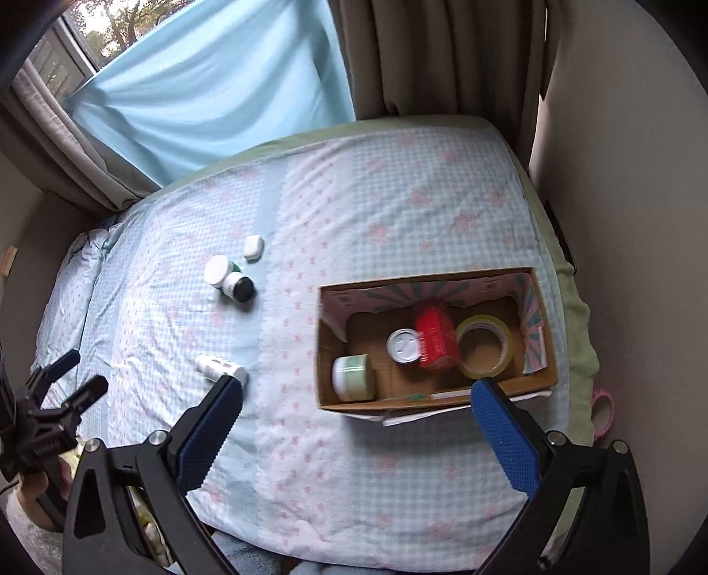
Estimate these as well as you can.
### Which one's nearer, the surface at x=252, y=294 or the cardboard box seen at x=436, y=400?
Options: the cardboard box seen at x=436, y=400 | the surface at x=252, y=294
the cardboard box seen at x=436, y=400

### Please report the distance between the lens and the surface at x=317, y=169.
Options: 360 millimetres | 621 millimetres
621 millimetres

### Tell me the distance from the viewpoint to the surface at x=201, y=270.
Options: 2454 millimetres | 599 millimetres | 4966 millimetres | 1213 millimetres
599 millimetres

